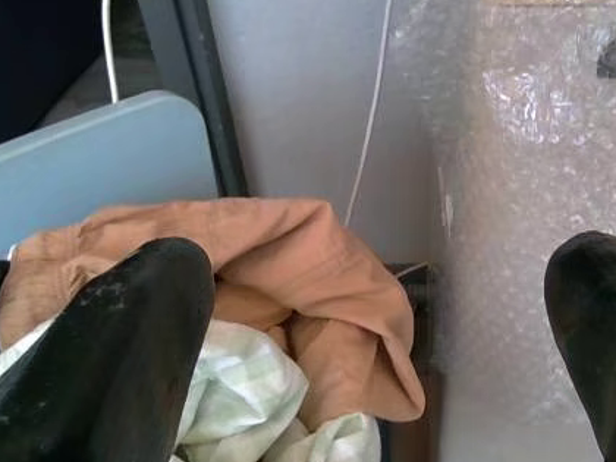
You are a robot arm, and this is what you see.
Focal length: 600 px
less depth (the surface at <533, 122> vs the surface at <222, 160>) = the surface at <533, 122>
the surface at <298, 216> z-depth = 390 mm
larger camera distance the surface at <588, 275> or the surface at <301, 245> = the surface at <301, 245>
